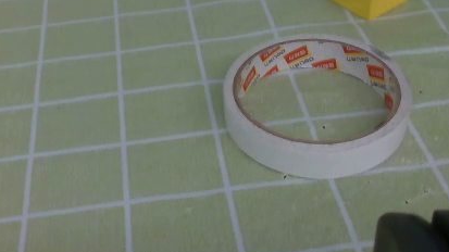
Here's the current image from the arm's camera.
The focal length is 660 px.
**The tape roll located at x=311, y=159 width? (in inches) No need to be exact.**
4 inches

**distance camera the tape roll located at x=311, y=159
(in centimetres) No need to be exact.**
31 centimetres

